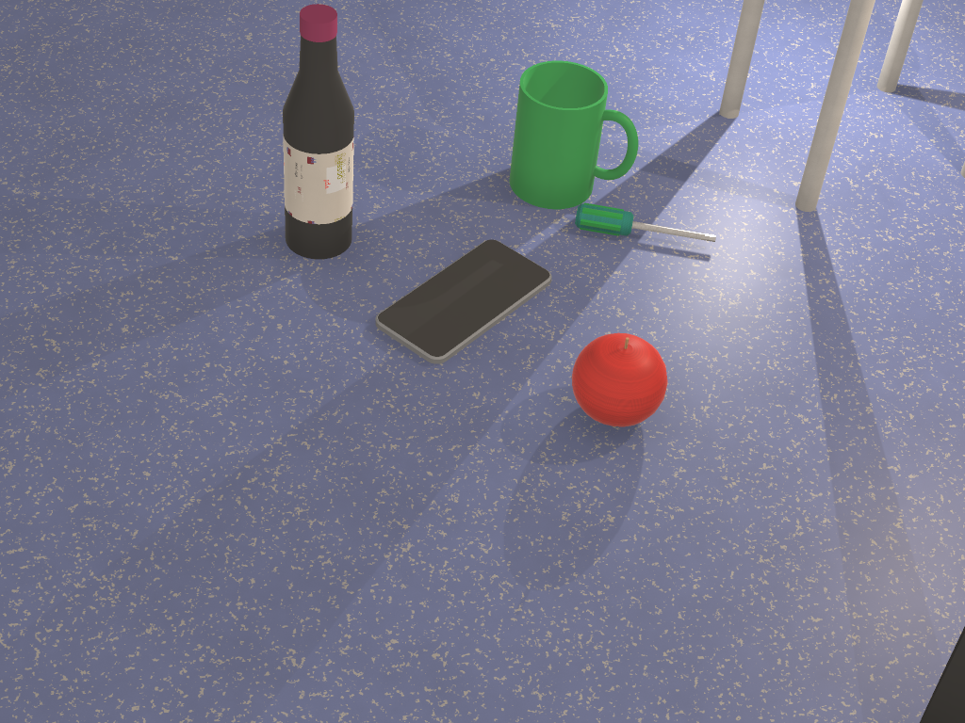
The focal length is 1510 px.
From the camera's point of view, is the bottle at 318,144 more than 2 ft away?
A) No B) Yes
B) Yes
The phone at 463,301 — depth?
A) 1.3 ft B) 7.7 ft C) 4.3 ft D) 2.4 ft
C) 4.3 ft
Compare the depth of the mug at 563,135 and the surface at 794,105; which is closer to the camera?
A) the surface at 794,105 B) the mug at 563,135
B) the mug at 563,135
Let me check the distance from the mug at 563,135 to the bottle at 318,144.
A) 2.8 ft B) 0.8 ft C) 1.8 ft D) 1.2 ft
B) 0.8 ft
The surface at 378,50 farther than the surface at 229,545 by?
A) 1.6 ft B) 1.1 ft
A) 1.6 ft
